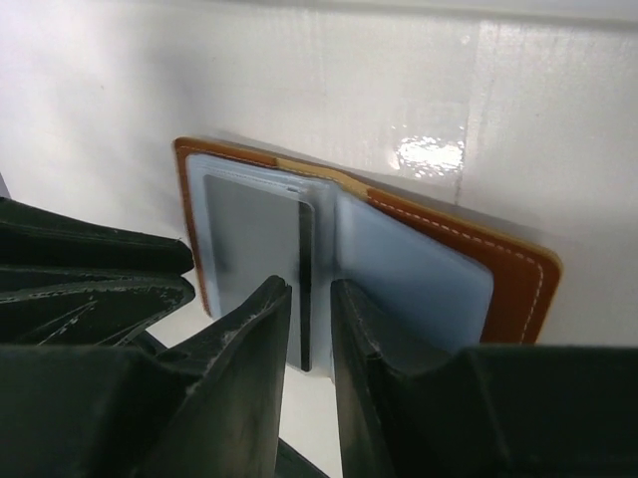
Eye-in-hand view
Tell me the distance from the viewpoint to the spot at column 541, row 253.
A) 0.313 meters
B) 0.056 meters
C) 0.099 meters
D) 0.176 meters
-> C
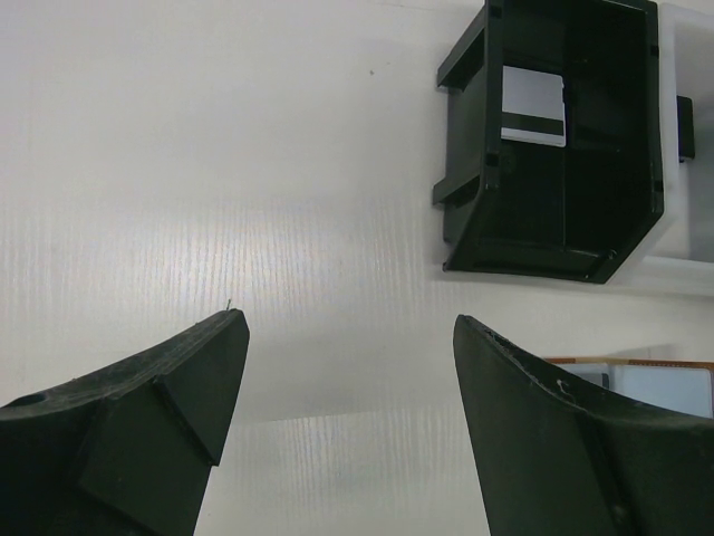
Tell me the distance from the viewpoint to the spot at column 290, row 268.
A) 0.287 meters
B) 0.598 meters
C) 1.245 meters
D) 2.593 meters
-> A
